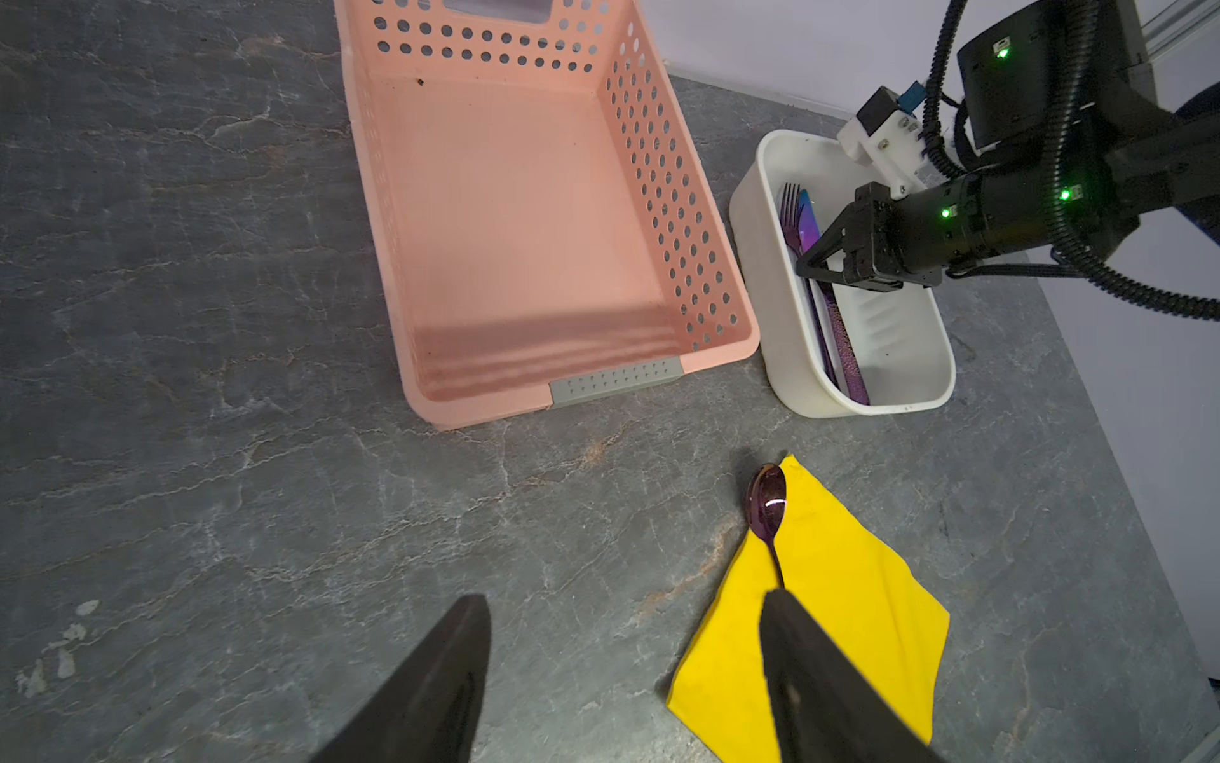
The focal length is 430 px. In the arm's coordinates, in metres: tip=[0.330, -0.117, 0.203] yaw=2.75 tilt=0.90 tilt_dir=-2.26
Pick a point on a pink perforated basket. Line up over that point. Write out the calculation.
Pink perforated basket: pixel (561, 276)
Going straight down, the gripper lands at: (504, 584)
Gap right in the image ≈ 0.024 m
Gap up in the image ≈ 0.202 m
Image right, in the arm's axes = (cos(yaw), sin(yaw)) = (cos(2.75), sin(2.75)) = (-0.924, 0.382)
Image up, in the arm's axes = (-sin(yaw), cos(yaw)) = (-0.382, -0.924)
Move = gap right * image right + gap up * image up = 0.024 * (-0.924, 0.382) + 0.202 * (-0.382, -0.924) = (-0.099, -0.177) m
New position = tip + move = (0.330, -0.117) + (-0.099, -0.177) = (0.231, -0.294) m
Distance to move = sqrt((-0.099)^2 + (-0.177)^2) = 0.203 m
Lined up before the move (within 0.02 m)? 0.203 >= 0.02, so no
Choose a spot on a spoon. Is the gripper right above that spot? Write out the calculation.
Spoon: pixel (769, 488)
Going straight down, the gripper lands at: (504, 584)
Gap right in the image ≈ 0.183 m
Gap up in the image ≈ 0.057 m
Image right, in the arm's axes = (cos(yaw), sin(yaw)) = (cos(2.75), sin(2.75)) = (-0.924, 0.382)
Image up, in the arm's axes = (-sin(yaw), cos(yaw)) = (-0.382, -0.924)
Move = gap right * image right + gap up * image up = 0.183 * (-0.924, 0.382) + 0.057 * (-0.382, -0.924) = (-0.191, 0.017) m
New position = tip + move = (0.330, -0.117) + (-0.191, 0.017) = (0.139, -0.100) m
Distance to move = sqrt((-0.191)^2 + 0.017^2) = 0.192 m
Lined up (within 0.02 m)? 0.192 >= 0.02, so no
